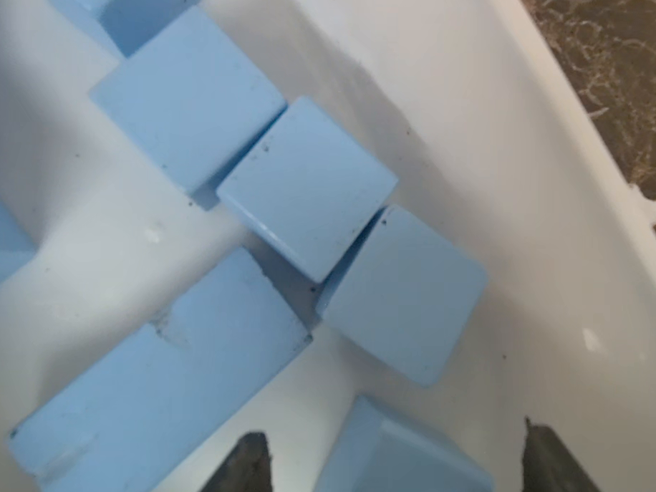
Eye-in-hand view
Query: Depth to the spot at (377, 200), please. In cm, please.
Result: Its depth is about 11 centimetres.
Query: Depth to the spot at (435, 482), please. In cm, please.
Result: Its depth is about 11 centimetres.
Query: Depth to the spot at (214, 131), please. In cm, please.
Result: Its depth is about 11 centimetres.
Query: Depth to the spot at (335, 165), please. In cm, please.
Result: Its depth is about 11 centimetres.
